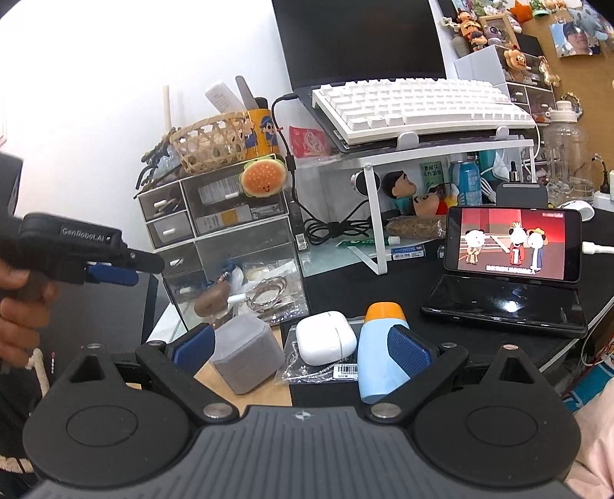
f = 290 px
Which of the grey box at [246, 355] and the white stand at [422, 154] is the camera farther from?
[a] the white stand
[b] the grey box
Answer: [a]
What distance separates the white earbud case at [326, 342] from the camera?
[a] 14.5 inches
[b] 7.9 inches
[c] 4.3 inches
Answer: [b]
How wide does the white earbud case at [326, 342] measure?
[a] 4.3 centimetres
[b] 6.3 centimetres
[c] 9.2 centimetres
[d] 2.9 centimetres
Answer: [a]
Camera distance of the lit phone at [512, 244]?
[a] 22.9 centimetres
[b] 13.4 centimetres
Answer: [a]
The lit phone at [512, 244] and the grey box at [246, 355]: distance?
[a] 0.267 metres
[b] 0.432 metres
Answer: [a]
